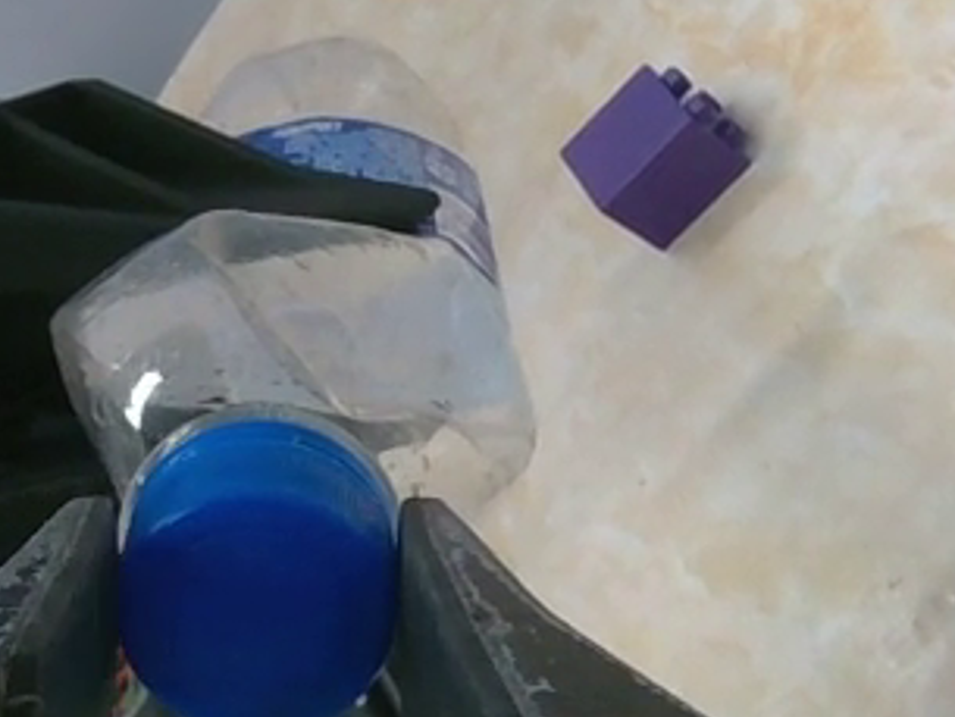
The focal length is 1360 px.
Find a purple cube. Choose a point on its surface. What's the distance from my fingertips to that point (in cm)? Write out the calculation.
Where the fingertips would meet: at (258, 525), depth ≈ 14.9 cm
Purple cube: at (659, 154), depth ≈ 39.4 cm
Ahead = object depth − fingertip depth = 39.4 − 14.9 = 24.5 cm
Right of the fingertips ≈ 11.0 cm
Down from the fingertips ≈ -7.4 cm
Distance = √(ahead² + right² + down²) = √(24.5² + 11.0² + (-7.4)²) = 27.9 cm
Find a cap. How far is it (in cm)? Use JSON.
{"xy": [258, 574], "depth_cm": 13.7}
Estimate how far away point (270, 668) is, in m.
0.139
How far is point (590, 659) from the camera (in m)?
0.099
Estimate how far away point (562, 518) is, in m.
0.414
